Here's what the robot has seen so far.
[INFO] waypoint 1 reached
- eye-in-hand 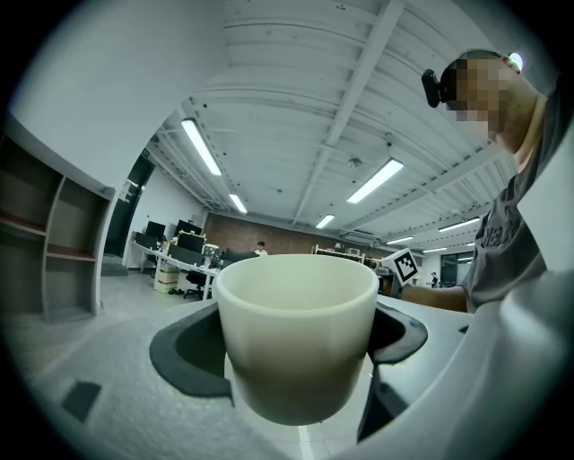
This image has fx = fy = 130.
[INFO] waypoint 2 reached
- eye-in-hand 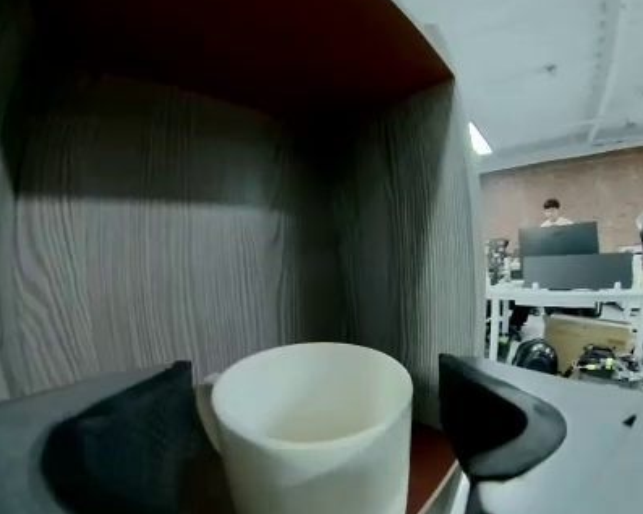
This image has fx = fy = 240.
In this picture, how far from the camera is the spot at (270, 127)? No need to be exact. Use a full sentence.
Seen from the camera, the spot at (270, 127) lies at a depth of 0.2 m.
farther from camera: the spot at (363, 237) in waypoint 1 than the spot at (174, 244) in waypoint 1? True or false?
true
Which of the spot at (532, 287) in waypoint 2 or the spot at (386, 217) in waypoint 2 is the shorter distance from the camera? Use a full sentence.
Of the two, the spot at (532, 287) in waypoint 2 and the spot at (386, 217) in waypoint 2, the one nearest the camera is the spot at (386, 217) in waypoint 2.
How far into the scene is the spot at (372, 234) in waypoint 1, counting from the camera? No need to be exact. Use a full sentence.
From the lens, the spot at (372, 234) in waypoint 1 is about 5.2 m away.
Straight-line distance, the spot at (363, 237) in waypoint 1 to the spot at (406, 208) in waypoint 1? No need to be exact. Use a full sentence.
The vector from the spot at (363, 237) in waypoint 1 to the spot at (406, 208) in waypoint 1 has a length of 2.4 m.
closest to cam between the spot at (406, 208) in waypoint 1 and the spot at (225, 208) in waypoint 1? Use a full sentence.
Of the two, the spot at (406, 208) in waypoint 1 and the spot at (225, 208) in waypoint 1, the one nearest the camera is the spot at (406, 208) in waypoint 1.
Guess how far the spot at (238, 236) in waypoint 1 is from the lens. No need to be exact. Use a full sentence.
From where the picture was taken, the spot at (238, 236) in waypoint 1 is about 5.2 m away.
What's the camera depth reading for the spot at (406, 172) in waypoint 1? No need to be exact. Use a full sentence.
The range from the camera to the spot at (406, 172) in waypoint 1 is 1.8 m.
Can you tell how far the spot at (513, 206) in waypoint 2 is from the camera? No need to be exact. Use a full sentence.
Relative to the camera, the spot at (513, 206) in waypoint 2 sits at a depth of 3.9 m.
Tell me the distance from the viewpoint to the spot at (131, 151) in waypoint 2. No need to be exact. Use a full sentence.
From the lens, the spot at (131, 151) in waypoint 2 is about 0.1 m away.
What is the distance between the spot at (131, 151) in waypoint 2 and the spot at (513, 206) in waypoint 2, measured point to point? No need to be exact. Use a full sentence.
The spot at (513, 206) in waypoint 2 lies at a distance from the spot at (131, 151) in waypoint 2 of about 5.4 m.
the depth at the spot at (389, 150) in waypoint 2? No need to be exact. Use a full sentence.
In camera coordinates, the spot at (389, 150) in waypoint 2 has a depth of 0.2 m.
